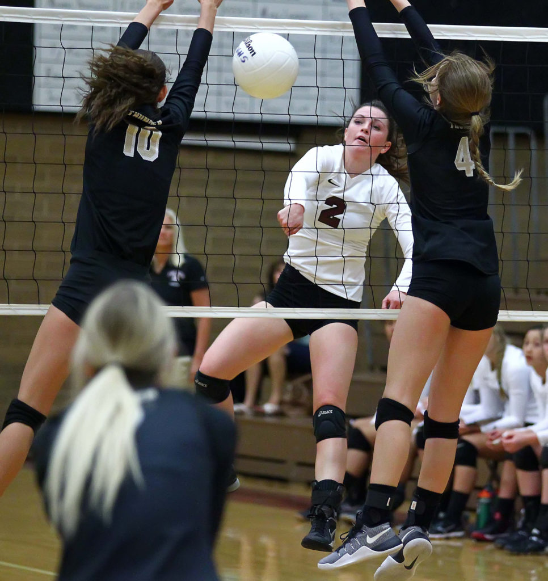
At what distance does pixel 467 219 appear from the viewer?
727cm

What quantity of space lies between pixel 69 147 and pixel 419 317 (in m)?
12.0

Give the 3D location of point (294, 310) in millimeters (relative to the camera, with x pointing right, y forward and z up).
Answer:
(94, 8234, -91)

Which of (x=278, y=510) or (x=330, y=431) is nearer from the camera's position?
(x=330, y=431)

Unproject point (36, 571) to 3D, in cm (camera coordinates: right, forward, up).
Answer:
(-131, 973, -154)

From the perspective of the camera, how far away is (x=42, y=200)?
1883cm

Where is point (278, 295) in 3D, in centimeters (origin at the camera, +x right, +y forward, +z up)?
(2, 862, -3)

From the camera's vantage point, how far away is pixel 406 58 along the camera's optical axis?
17.4m

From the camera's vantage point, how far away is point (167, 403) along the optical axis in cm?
373

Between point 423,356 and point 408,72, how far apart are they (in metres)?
10.0

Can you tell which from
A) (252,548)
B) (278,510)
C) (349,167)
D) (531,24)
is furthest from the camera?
(531,24)

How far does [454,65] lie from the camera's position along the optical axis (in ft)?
23.4

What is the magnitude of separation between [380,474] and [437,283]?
32.3 inches

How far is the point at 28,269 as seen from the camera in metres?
18.9

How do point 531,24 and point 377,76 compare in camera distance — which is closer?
point 377,76

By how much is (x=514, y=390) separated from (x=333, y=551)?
534 centimetres

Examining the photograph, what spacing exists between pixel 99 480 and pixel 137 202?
394 cm

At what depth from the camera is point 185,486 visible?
3.62 m

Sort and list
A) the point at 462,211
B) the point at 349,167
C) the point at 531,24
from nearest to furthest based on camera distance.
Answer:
the point at 462,211
the point at 349,167
the point at 531,24

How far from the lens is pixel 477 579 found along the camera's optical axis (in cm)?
1022

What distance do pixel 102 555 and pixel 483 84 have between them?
3998 mm

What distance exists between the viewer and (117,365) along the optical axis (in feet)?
12.4
